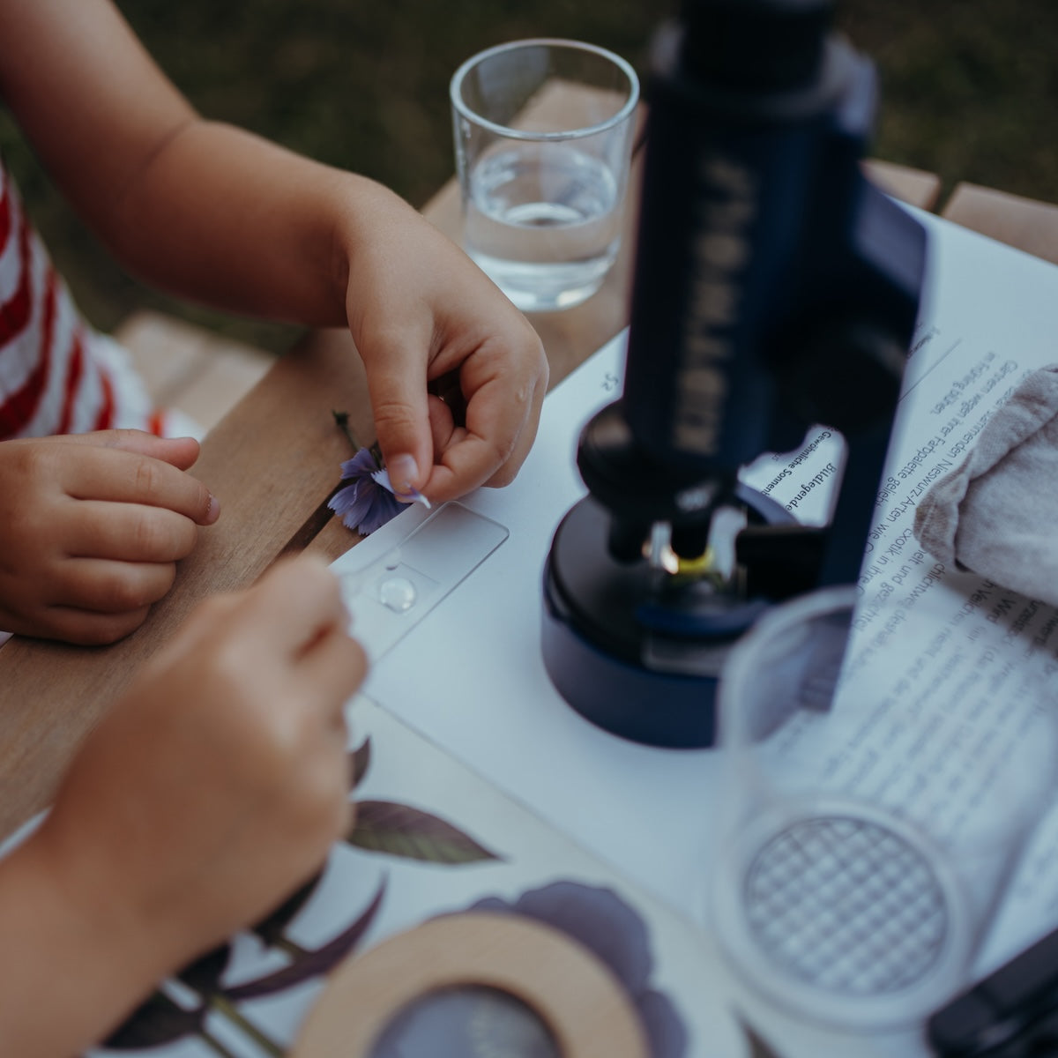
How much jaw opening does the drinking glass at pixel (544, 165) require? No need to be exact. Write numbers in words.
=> sixty-three millimetres
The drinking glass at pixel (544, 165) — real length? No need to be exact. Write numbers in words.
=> one hundred one millimetres
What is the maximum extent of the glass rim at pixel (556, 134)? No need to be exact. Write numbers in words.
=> sixty-nine millimetres
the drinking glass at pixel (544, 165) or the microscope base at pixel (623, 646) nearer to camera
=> the microscope base
